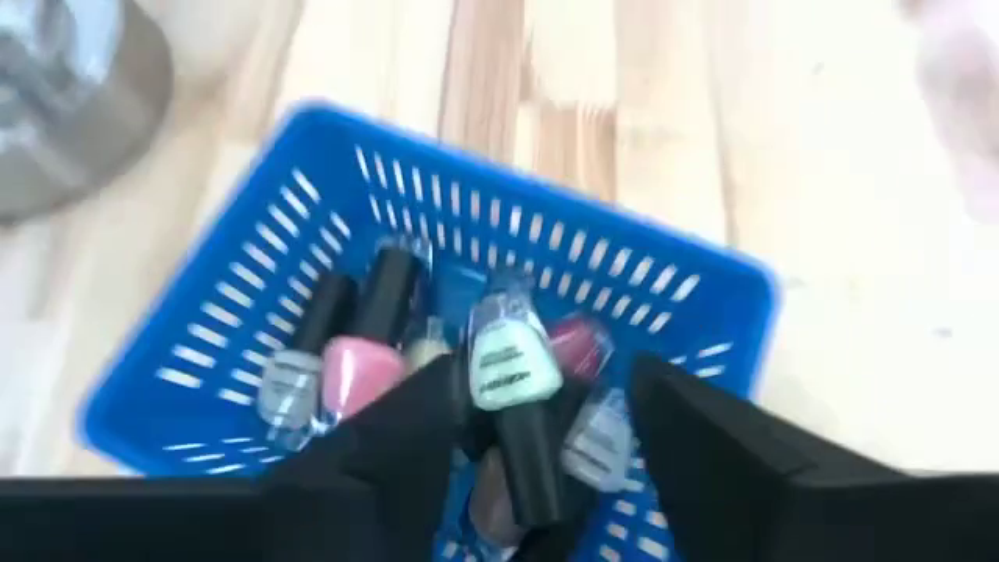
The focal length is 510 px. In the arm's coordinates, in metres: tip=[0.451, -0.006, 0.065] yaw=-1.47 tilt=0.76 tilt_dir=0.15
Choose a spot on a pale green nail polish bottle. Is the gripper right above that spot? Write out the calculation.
Pale green nail polish bottle: pixel (515, 364)
Spot straight below the gripper: (546, 398)
Offset right in the image ≈ -0.008 m
Offset up in the image ≈ 0.009 m
Image right, in the arm's axes = (cos(yaw), sin(yaw)) = (cos(-1.47), sin(-1.47)) = (0.101, -0.995)
Image up, in the arm's axes = (-sin(yaw), cos(yaw)) = (0.995, 0.101)
Move = offset right * image right + offset up * image up = -0.008 * (0.101, -0.995) + 0.009 * (0.995, 0.101) = (0.008, 0.009) m
New position = tip + move = (0.451, -0.006) + (0.008, 0.009) = (0.459, 0.003) m
Length of the move = sqrt(0.008^2 + 0.009^2) = 0.012 m
Lined up (within 0.02 m)? 0.012 < 0.02, so yes
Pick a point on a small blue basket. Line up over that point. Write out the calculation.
Small blue basket: pixel (219, 327)
Spot straight below the gripper: (546, 398)
Offset right in the image ≈ -0.097 m
Offset up in the image ≈ 0.023 m
Image right, in the arm's axes = (cos(yaw), sin(yaw)) = (cos(-1.47), sin(-1.47)) = (0.101, -0.995)
Image up, in the arm's axes = (-sin(yaw), cos(yaw)) = (0.995, 0.101)
Move = offset right * image right + offset up * image up = -0.097 * (0.101, -0.995) + 0.023 * (0.995, 0.101) = (0.013, 0.099) m
New position = tip + move = (0.451, -0.006) + (0.013, 0.099) = (0.464, 0.093) m
Length of the move = sqrt(0.013^2 + 0.099^2) = 0.100 m
Already lined up (within 0.02 m)? 0.100 >= 0.02, so no
